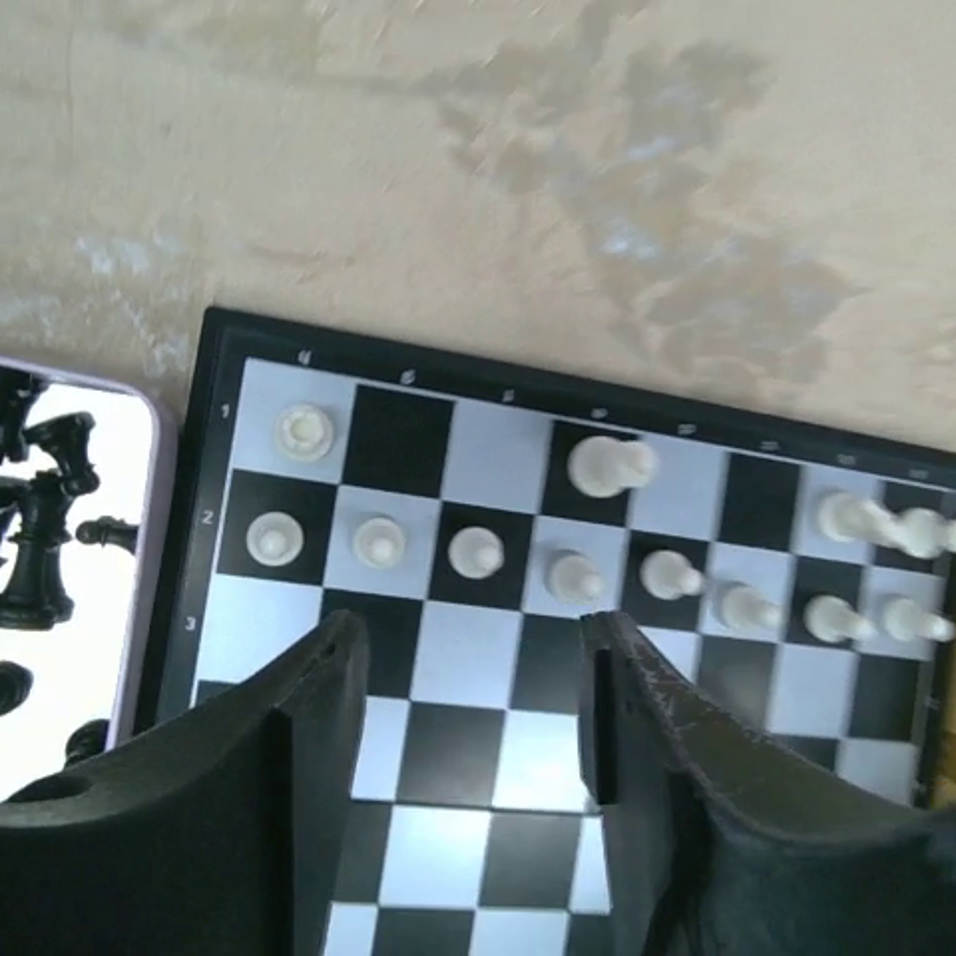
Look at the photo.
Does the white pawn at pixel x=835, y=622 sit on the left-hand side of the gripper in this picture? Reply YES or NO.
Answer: NO.
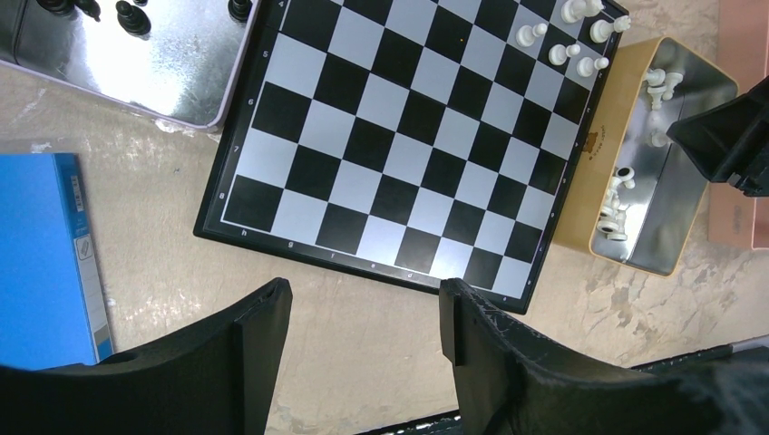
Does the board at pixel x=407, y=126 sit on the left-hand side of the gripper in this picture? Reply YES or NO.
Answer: NO.
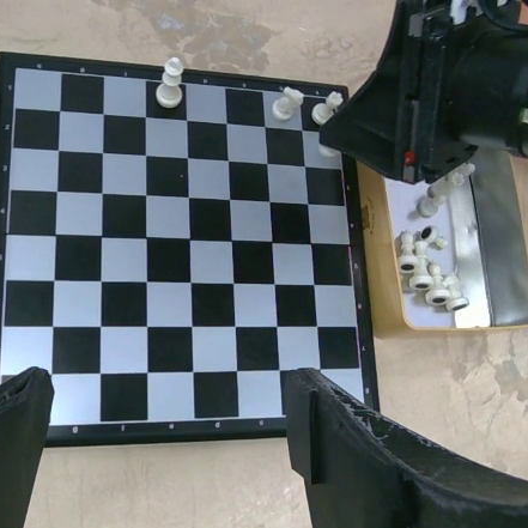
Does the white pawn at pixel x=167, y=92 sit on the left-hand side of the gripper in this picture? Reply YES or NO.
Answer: YES.
